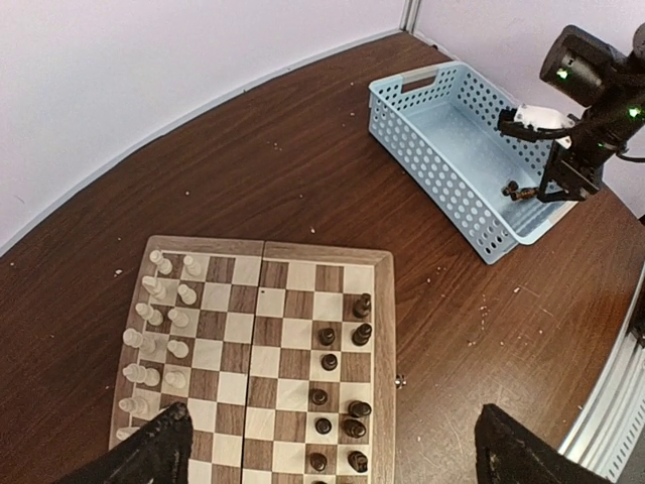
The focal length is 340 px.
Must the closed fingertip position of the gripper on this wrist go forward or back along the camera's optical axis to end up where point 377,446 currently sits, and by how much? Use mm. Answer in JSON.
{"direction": "forward", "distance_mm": 191}

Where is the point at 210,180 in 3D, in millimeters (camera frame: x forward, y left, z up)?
(435, 165, 97)

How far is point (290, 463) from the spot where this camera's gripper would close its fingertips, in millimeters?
231

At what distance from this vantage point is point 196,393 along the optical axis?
0.958ft

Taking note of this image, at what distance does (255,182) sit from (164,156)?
15.5cm

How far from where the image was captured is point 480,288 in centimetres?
39.1

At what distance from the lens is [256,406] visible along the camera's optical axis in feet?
0.959

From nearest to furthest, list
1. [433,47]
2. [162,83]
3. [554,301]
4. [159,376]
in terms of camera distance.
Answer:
[159,376] < [554,301] < [162,83] < [433,47]

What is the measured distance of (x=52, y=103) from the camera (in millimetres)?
318

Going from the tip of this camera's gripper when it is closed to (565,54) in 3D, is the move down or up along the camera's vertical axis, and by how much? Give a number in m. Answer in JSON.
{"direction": "up", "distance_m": 0.241}

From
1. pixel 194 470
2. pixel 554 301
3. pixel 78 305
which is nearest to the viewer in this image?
pixel 194 470

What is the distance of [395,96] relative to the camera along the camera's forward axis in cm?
46.5

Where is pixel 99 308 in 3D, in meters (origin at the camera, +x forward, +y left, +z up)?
(0.343, 0.283, -0.068)

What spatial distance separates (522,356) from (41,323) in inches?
24.03

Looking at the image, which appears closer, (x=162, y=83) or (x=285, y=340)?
(x=285, y=340)

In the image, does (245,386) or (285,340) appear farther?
(285,340)

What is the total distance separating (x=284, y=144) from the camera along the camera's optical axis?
0.472 meters

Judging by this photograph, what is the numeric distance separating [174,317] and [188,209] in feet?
0.547

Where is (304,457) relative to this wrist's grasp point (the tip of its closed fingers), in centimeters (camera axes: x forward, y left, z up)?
(18.1, 2.6, -13.6)

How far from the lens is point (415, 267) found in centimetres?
39.8

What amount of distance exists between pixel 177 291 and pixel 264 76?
0.420 m

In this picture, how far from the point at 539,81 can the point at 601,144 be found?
0.400 m

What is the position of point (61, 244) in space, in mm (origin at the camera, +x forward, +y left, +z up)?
(375, 380, 11)

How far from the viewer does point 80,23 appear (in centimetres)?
27.3

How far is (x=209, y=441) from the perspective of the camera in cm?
27.3

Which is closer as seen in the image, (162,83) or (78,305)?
(78,305)

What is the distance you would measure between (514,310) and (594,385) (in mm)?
168
